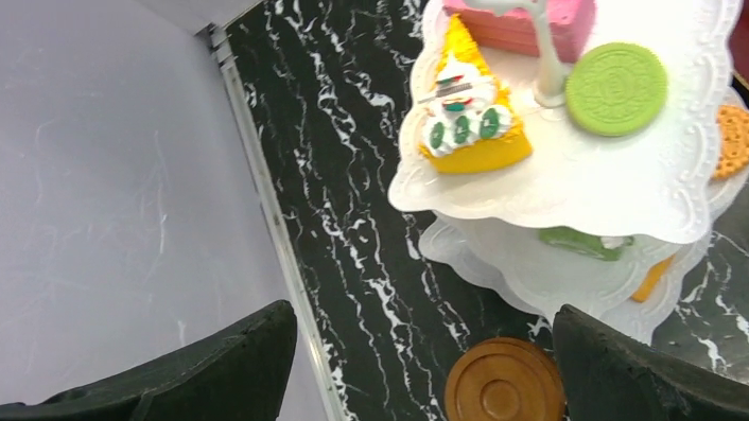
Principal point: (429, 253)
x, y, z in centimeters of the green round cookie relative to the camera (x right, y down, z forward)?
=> [8.5, -8.0, 20.5]
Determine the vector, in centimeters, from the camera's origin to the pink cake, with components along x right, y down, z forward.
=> [3.6, -10.5, 21.6]
